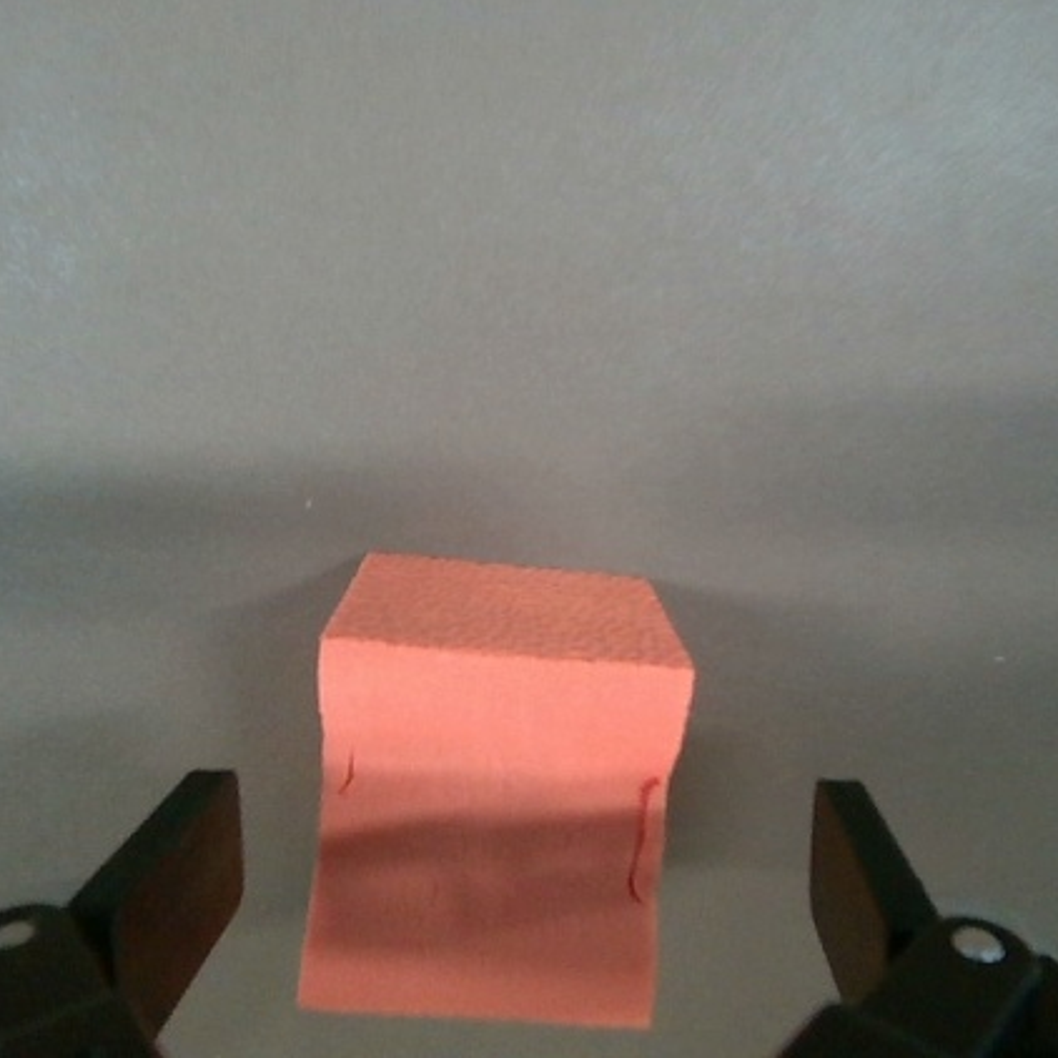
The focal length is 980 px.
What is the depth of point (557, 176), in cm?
19.3
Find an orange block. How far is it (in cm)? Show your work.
Pixel: (500, 700)
Opposite edges: (324, 780), (664, 801)
Apparent span = √((664 - 324)² + (801 - 780)²) = 341 px
Physical span ≈ 5.1 cm
Distance from the camera = focal length × physical span / apparent span = 980 × 5.1 / 341 = 14.7 cm
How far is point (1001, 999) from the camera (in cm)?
9.6
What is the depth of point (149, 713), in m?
0.202
